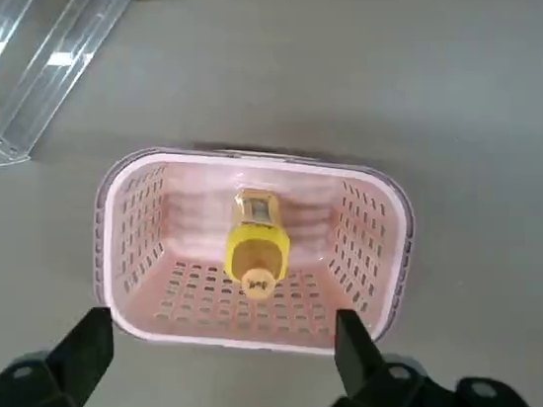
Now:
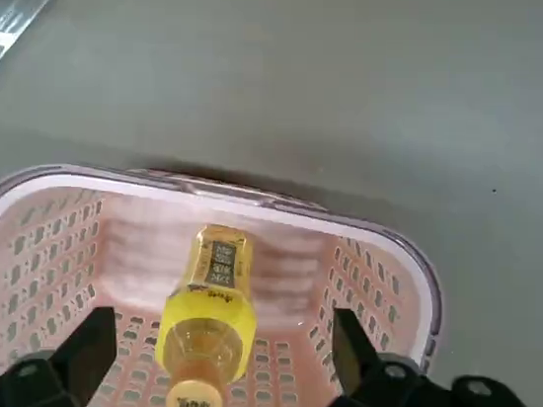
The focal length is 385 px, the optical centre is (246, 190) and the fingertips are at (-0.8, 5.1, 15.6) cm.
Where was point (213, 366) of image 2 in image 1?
[266, 263]
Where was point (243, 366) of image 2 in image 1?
[284, 269]
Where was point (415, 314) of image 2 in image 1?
[395, 227]
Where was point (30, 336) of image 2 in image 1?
[132, 272]
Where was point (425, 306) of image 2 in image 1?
[401, 220]
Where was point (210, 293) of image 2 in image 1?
[257, 225]
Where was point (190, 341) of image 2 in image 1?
[249, 251]
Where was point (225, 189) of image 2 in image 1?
[258, 155]
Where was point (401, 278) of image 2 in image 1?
[385, 203]
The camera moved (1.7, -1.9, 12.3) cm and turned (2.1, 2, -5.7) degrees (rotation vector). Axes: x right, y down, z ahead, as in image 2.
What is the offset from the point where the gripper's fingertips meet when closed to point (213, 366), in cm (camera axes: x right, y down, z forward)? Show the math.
Match in image 1: (266, 263)
Lens distortion: small
Corrected for the turn = (266, 263) rotated by (-2.1, -2, 5.7) degrees = (245, 279)
Shift in y = 279 − 366 = -87 px
Pixels from centre = 279 − 190 = 89 px
Depth = (focal length × move down − pixels from centre × move ahead) ÷ shift = (385 × (-1.9) − 89 × 12.3) ÷ (-87) = (-731.5 − 1094.7) ÷ (-87) = -1826.2 ÷ (-87) = 21.0 cm
Right of the camera = (x − centre x) × depth ÷ focal length = (213 − 246) × 21.0 ÷ 385 = -1.8 cm
Down from the camera = (y − centre y) × depth ÷ focal length = (366 − 190) × 21.0 ÷ 385 = 9.6 cm
Offset = (right, down, depth) − fingertips = (-1.8, 9.6, 21.0) − (-0.8, 5.1, 15.6) = (-1.0, 4.5, 5.4) cm
Between the fingers? no
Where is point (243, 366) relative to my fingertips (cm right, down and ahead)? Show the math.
Match in image 1: (284, 269)
Lens distortion: small
Corrected for the turn = (284, 269) rotated by (-2.1, -2, 5.7) degrees = (262, 286)
Shift in y = 286 − 366 = -80 px
Pixels from centre = 286 − 190 = 96 px
Depth = (focal length × move down − pixels from centre × move ahead) ÷ shift = (385 × (-1.9) − 96 × 12.3) ÷ (-80) = (-731.5 − 1180.8) ÷ (-80) = -1912.3 ÷ (-80) = 23.9 cm
Right of the camera = (x − centre x) × depth ÷ focal length = (243 − 246) × 23.9 ÷ 385 = -0.2 cm
Down from the camera = (y − centre y) × depth ÷ focal length = (366 − 190) × 23.9 ÷ 385 = 10.9 cm
Offset = (right, down, depth) − fingertips = (-0.2, 10.9, 23.9) − (-0.8, 5.1, 15.6) = (0.6, 5.8, 8.3) cm
Between the fingers? no
